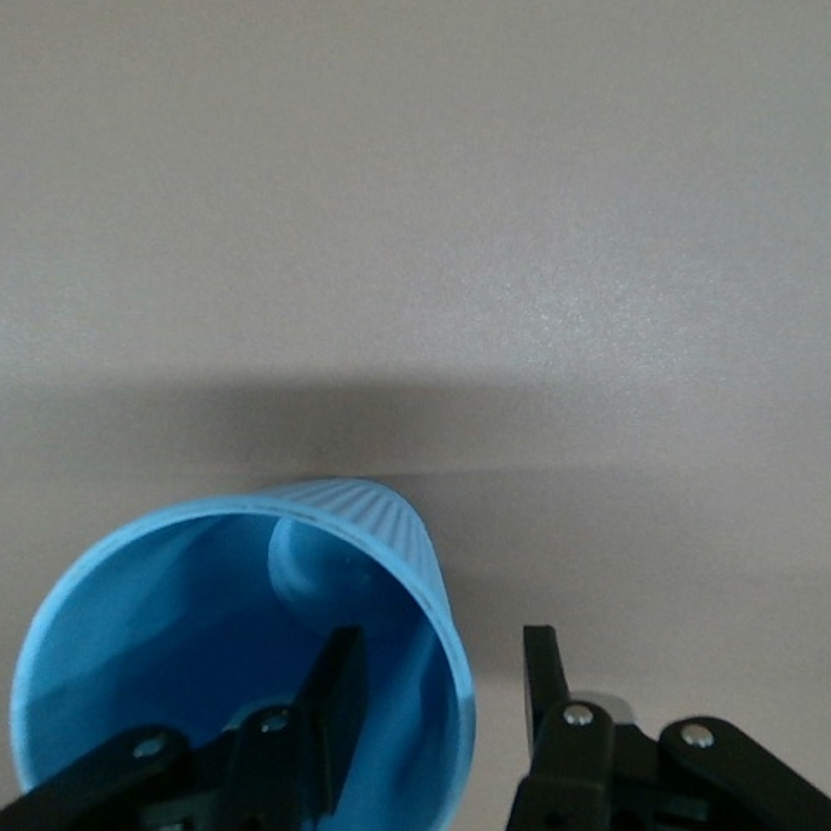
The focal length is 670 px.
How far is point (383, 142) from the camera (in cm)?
20.9
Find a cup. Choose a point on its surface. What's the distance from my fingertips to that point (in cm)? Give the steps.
Where the fingertips would meet: pixel (443, 662), depth ≈ 16.4 cm
Cup: pixel (193, 622), depth ≈ 17.9 cm
Ahead = object depth − fingertip depth = 17.9 − 16.4 = 1.5 cm
Right of the fingertips ≈ -6.8 cm
Down from the fingertips ≈ -0.5 cm
Straight-line distance = √(ahead² + right² + down²) = √(1.5² + (-6.8)² + (-0.5)²) = 7.0 cm
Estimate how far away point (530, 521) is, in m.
0.22
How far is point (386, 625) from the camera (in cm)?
22.3
